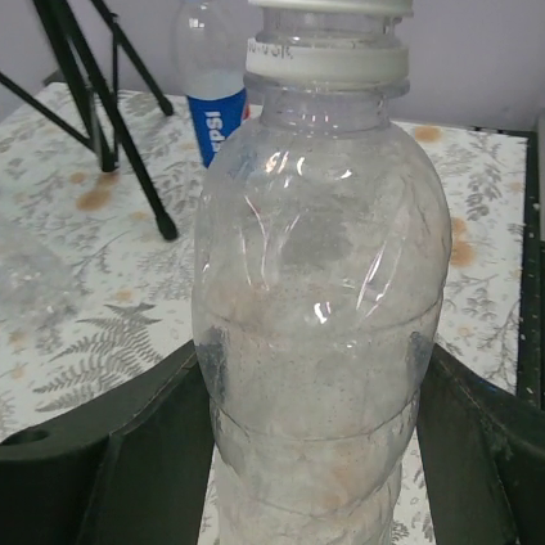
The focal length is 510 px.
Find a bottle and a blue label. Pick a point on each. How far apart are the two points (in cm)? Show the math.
Bottle: pixel (320, 293), depth ~ 9.6 cm
Blue label: pixel (217, 118), depth ~ 44.8 cm
Offset across the image ~ 17.6 cm
Depth offset = 44.8 - 9.6 = 35.2 cm
Straight-line distance = sqrt(offset across the image**2 + depth offset**2) = sqrt(17.6**2 + 35.2**2) = 39.4 cm
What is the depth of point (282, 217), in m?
0.095
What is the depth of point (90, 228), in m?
0.540
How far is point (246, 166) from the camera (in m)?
0.098
